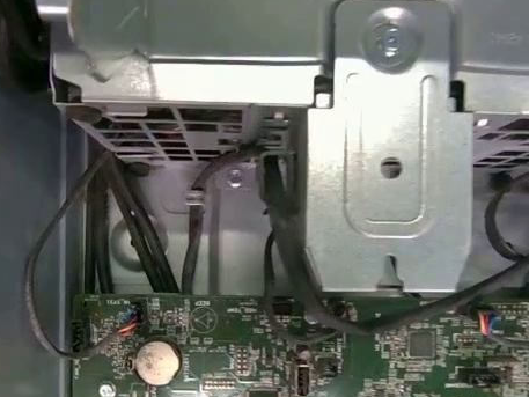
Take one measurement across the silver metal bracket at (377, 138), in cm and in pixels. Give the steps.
Real size ≈ 4.8 cm
Opposite edges: (307, 138), (471, 138)
Size in the image = 471 − 307 = 164 px
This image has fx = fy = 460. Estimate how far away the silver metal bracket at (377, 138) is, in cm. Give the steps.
Distance = focal length × real size / size in the image = 460 × 4.8 / 164 = 13.5 cm
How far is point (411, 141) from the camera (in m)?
0.13
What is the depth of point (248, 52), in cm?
13.1
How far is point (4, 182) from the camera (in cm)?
15.4
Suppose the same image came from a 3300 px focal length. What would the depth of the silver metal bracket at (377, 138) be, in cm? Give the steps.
Distance = focal length × real size / size in the image = 3300 × 4.8 / 164 = 96.6 cm
